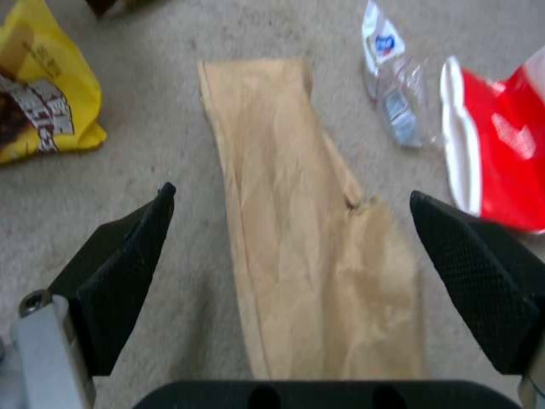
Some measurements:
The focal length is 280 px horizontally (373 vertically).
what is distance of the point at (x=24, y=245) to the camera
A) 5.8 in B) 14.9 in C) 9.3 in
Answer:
A) 5.8 in
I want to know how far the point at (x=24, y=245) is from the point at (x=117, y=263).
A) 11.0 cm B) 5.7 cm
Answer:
A) 11.0 cm
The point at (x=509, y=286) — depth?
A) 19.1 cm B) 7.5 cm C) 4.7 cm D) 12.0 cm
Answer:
B) 7.5 cm
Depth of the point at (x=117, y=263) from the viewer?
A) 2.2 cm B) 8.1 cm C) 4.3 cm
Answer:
B) 8.1 cm
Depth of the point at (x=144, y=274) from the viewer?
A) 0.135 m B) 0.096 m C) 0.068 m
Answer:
B) 0.096 m
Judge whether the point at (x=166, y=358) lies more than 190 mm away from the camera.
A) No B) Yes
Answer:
A) No
